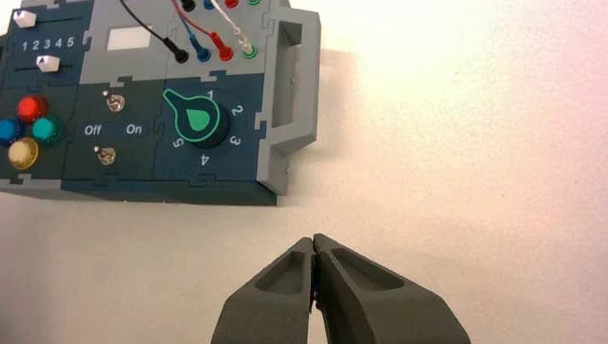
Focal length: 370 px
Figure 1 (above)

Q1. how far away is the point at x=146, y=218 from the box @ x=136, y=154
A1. 10.3 cm

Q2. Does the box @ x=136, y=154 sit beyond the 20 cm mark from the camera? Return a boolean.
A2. true

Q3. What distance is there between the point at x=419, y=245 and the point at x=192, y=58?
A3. 28.2 cm

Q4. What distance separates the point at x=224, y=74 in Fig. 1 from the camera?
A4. 34.0 cm

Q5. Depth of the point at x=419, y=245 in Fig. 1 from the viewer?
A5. 35.2 cm

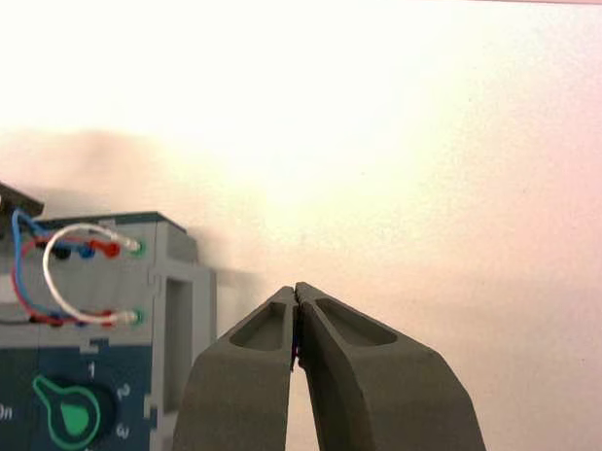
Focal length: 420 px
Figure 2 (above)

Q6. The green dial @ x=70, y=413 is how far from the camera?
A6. 29.8 cm

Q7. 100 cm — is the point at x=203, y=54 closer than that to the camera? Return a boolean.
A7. true

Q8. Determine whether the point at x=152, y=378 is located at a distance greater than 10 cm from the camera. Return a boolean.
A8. true

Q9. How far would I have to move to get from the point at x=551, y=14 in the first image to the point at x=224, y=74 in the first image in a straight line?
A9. 33.6 cm

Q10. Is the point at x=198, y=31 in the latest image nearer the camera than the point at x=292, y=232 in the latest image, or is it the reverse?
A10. the point at x=292, y=232 in the latest image

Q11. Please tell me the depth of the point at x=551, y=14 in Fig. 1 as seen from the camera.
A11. 38.4 cm

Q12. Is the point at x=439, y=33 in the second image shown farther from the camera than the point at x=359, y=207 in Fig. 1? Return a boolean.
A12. true

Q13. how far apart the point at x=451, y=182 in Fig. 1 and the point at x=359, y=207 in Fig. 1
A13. 9.1 cm

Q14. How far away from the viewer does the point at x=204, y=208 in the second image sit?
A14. 42.7 cm

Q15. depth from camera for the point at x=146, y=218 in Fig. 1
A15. 41.0 cm

